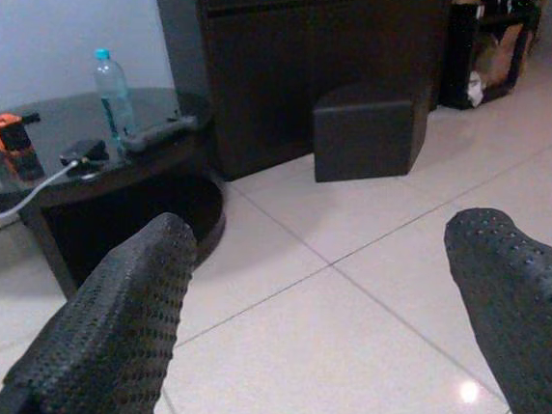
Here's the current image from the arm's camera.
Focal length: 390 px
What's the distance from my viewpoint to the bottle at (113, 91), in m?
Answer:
around 0.940 metres
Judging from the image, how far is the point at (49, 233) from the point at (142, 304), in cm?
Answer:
around 93.8 centimetres
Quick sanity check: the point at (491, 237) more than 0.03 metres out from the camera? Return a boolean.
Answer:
true
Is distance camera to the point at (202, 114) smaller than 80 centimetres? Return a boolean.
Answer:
false
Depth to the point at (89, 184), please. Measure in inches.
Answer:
around 33.1 inches
